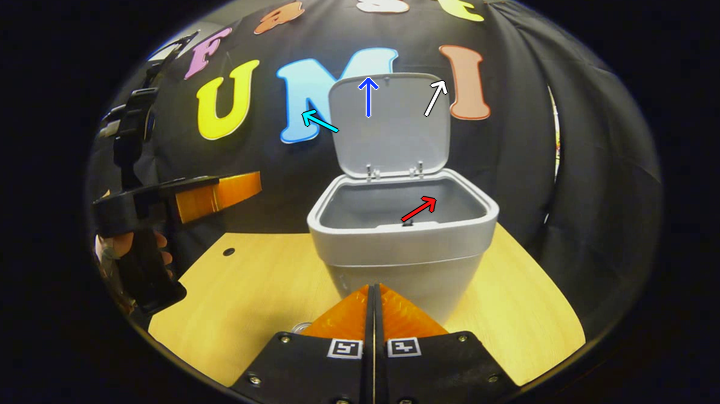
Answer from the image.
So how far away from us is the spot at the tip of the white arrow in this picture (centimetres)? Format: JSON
{"result_cm": 21.9}
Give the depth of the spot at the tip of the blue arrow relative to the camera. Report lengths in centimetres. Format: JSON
{"result_cm": 23.1}
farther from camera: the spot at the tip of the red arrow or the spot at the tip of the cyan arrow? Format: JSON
{"result": "spot at the tip of the cyan arrow"}
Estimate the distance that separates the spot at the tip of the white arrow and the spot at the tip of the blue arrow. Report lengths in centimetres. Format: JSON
{"result_cm": 11.2}
